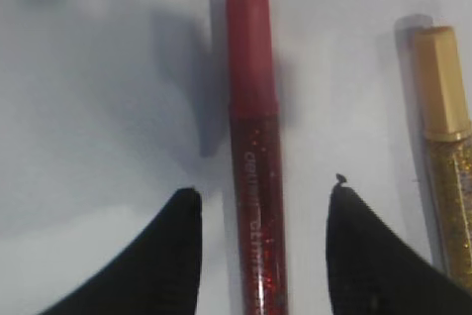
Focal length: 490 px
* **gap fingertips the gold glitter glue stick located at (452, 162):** 2.4 inches
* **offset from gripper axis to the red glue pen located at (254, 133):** 0.1 inches left; 0.6 inches up
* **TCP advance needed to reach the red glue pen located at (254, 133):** 0.7 inches
